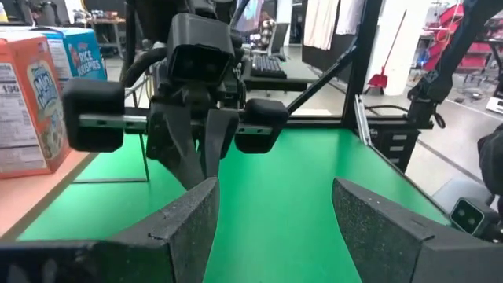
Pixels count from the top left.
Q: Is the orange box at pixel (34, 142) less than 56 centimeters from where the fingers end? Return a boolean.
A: true
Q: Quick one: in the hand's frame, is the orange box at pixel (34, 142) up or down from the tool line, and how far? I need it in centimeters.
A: down by 2.2 centimeters
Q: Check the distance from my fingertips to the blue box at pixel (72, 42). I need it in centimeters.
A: 30.8 centimeters
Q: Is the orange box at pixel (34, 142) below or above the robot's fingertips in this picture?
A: above
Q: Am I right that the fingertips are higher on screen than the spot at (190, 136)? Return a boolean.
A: false
